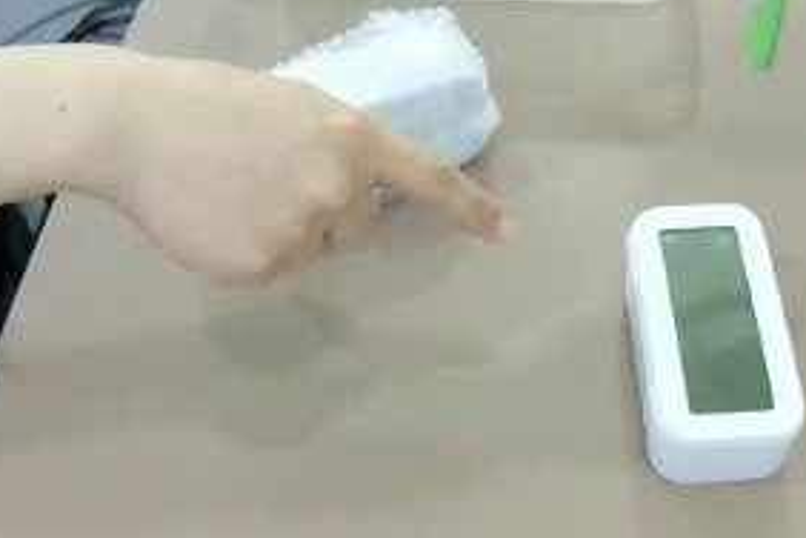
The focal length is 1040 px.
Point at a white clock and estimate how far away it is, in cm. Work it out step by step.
Position in the image: (713, 341)
Edge pixels: (634, 352), (787, 332)
Size in pixels = √((787 − 634)² + (352 − 332)²) = 154 px
True size ≈ 7.5 cm
Depth = focal length × true size / size in pixels = 1040 × 7.5 / 154 = 50.6 cm
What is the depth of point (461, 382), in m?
0.532
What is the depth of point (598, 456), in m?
0.502
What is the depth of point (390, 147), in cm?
41.9
